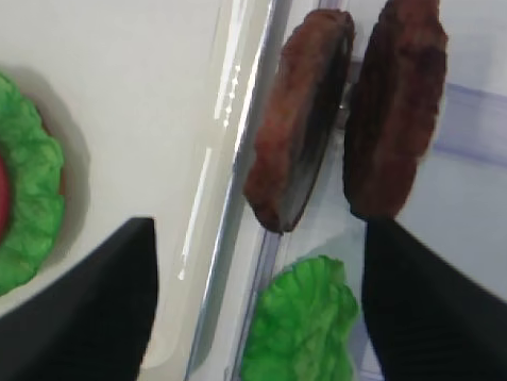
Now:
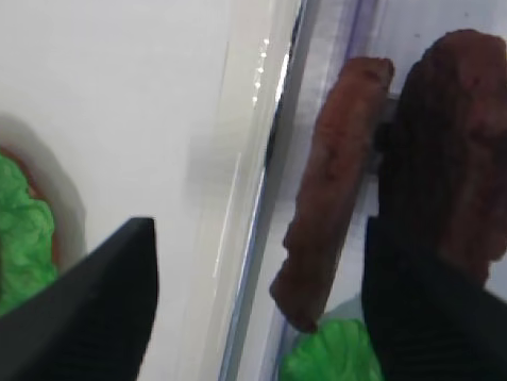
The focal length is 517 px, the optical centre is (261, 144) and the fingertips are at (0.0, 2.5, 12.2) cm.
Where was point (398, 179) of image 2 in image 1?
[357, 122]
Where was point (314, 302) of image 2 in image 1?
[276, 194]
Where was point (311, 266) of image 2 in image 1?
[274, 160]
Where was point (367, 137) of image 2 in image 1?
[321, 58]
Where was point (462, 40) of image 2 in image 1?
out of view
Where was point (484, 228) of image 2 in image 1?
[409, 126]
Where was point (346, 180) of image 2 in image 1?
[303, 87]
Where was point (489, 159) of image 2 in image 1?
[413, 69]
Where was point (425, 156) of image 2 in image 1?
[375, 91]
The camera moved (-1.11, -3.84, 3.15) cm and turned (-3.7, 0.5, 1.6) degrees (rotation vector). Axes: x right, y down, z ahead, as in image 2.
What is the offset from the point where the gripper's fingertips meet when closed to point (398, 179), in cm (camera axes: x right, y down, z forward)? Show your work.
Same point in image 1: (357, 122)
Lens distortion: small
Corrected for the turn = (357, 122) rotated by (3.7, -0.5, -1.6) degrees = (352, 86)
Parallax in y = 86 - 179 = -93 px
Pixels from centre = 86 - 144 = -58 px
Depth = (focal length × move down - pixels from centre × move ahead) / parallax = (517 × (-3.84) - (-58) × 3.15) / (-93) = (-1985.28 - (-182.7)) / (-93) = -1802.58 / (-93) = 19.4 cm
Right of the camera = (x - centre x) × depth / focal length = (398 - 261) × 19.4 / 517 = 5.1 cm
Down from the camera = (y - centre y) × depth / focal length = (179 - 144) × 19.4 / 517 = 1.3 cm
Offset = (right, down, depth) - fingertips = (5.1, 1.3, 19.4) - (0.0, 2.5, 12.2) = (5.1, -1.2, 7.2) cm
Between the fingers? no
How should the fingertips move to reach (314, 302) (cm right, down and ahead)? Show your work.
Same point in image 1: (276, 194)
Lens distortion: small
Corrected for the turn = (276, 194) rotated by (3.7, -0.5, -1.6) degrees = (272, 160)
Parallax in y = 160 - 302 = -142 px
Pixels from centre = 160 - 144 = 16 px
Depth = (focal length × move down - pixels from centre × move ahead) / parallax = (517 × (-3.84) - 16 × 3.15) / (-142) = (-1985.28 - 50.4) / (-142) = -2035.68 / (-142) = 14.3 cm
Right of the camera = (x - centre x) × depth / focal length = (314 - 261) × 14.3 / 517 = 1.5 cm
Down from the camera = (y - centre y) × depth / focal length = (302 - 144) × 14.3 / 517 = 4.4 cm
Offset = (right, down, depth) - fingertips = (1.5, 4.4, 14.3) - (0.0, 2.5, 12.2) = (1.5, 1.9, 2.1) cm
Between the fingers? no
